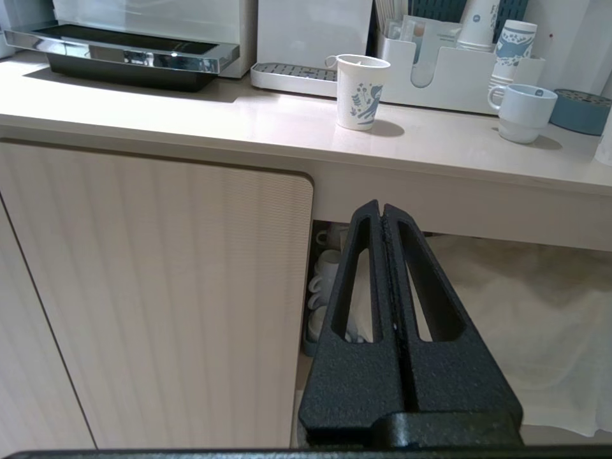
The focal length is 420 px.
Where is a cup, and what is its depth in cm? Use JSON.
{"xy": [360, 69], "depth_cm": 53.5}
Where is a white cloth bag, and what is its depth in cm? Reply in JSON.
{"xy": [567, 306], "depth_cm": 80.9}
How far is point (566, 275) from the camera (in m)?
0.839
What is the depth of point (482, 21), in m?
0.722
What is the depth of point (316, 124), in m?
0.590
